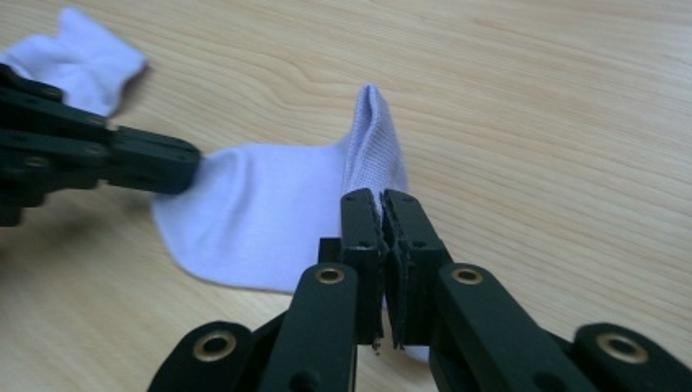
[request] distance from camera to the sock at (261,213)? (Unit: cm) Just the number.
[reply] 17.4
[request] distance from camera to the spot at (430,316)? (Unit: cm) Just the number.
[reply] 7.7
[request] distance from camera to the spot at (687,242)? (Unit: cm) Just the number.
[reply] 14.6
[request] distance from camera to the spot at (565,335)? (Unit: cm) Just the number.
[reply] 13.1
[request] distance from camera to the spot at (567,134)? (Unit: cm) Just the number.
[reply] 18.6
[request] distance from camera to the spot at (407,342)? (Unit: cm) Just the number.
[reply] 7.8
